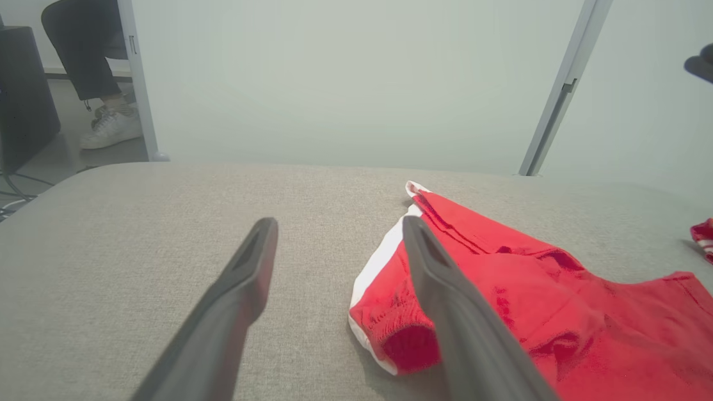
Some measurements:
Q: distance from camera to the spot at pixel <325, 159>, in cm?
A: 81.3 cm.
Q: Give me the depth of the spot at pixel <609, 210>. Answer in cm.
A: 45.0 cm.
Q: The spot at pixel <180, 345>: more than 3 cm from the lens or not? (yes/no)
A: Yes.
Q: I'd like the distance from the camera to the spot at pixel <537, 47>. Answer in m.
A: 0.733 m.
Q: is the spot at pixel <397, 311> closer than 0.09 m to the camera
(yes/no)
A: No.
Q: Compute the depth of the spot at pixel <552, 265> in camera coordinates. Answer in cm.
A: 29.0 cm.
